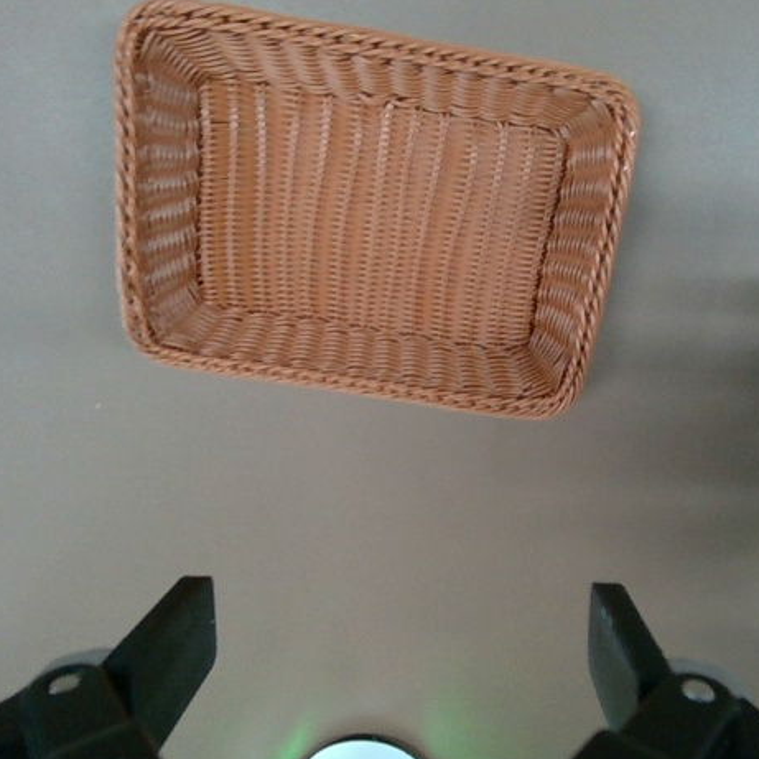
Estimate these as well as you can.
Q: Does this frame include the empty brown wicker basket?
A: Yes.
